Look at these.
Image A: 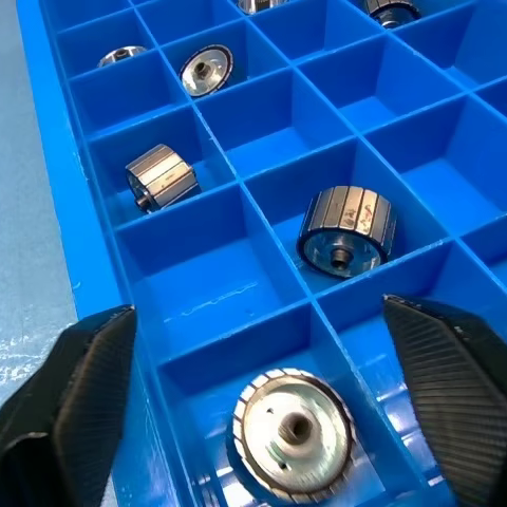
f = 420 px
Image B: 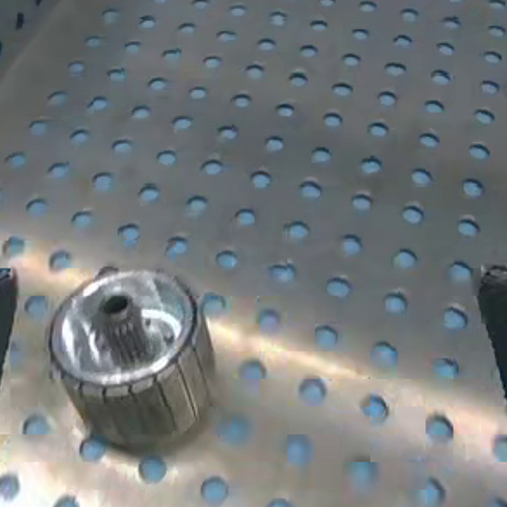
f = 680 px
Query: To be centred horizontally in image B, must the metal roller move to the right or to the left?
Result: right
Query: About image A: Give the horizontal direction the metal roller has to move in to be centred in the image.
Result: left
